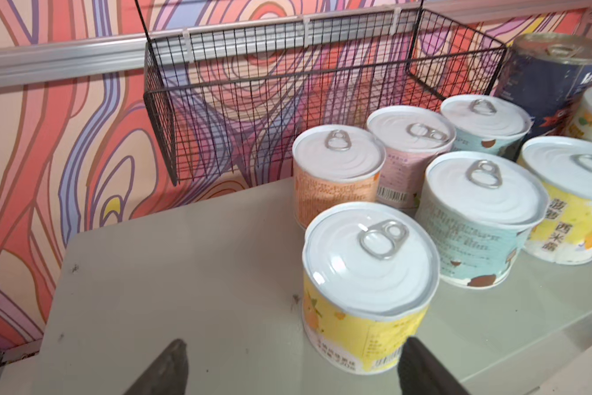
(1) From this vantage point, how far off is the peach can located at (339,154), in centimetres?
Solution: 24.0 centimetres
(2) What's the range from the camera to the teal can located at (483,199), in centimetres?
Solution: 19.8 centimetres
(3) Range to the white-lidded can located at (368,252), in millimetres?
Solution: 168 millimetres
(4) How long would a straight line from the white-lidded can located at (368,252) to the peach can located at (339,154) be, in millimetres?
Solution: 93 millimetres
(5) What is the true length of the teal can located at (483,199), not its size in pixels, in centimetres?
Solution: 9.5 centimetres
